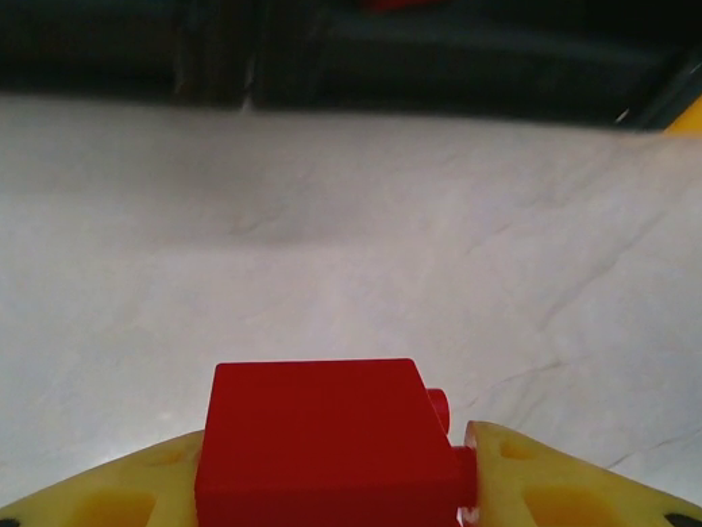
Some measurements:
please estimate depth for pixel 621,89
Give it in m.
The depth is 0.143 m.

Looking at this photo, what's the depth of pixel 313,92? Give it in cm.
Maybe 12.6 cm.

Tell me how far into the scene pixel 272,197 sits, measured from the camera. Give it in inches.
Estimated at 6.4 in.

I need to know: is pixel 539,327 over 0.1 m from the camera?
yes

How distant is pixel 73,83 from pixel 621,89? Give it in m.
I get 0.137 m.

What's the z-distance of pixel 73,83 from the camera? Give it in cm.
I'd estimate 11.5 cm.

